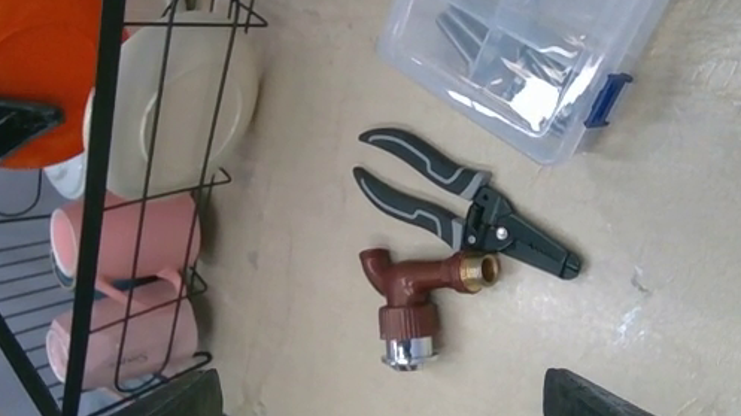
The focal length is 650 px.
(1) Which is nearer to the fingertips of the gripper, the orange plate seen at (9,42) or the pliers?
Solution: the pliers
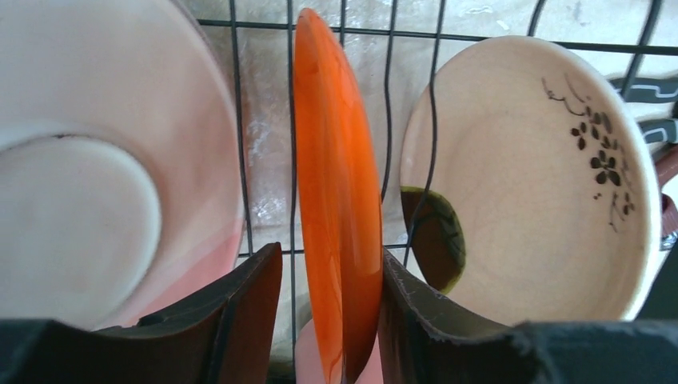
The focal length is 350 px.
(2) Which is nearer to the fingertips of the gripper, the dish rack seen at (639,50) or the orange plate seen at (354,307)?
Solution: the orange plate
